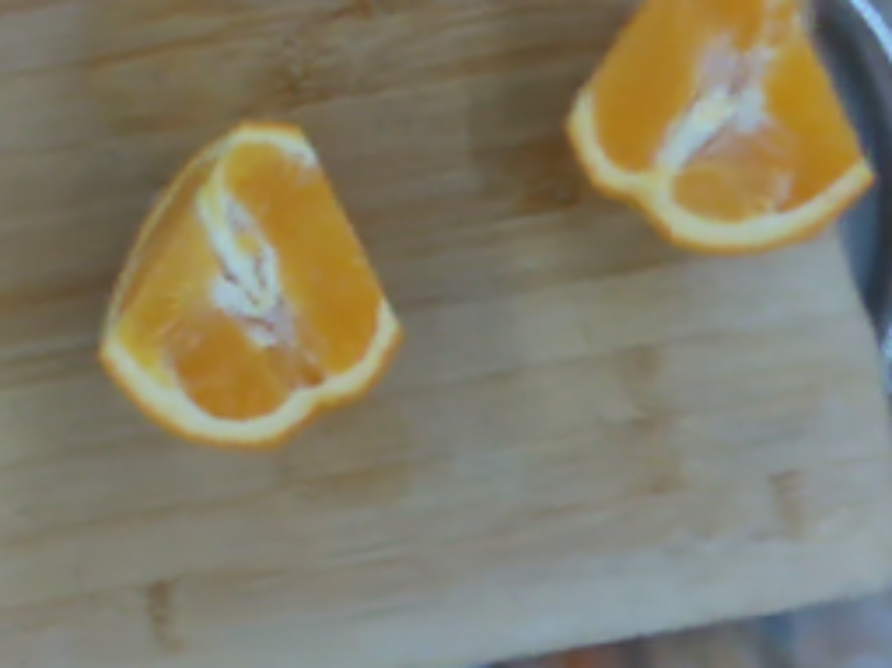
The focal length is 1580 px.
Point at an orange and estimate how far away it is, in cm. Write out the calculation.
Pixel: (250, 340)
Edges: (109, 373), (350, 230)
Size in pixels = sqrt((350 - 109)^2 + (373 - 230)^2) = 280 px
True size: about 6.9 cm
Depth = focal length * true size / size in pixels = 1580 * 6.9 / 280 = 38.9 cm
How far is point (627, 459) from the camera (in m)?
0.428
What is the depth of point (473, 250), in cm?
42.6
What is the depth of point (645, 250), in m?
0.426
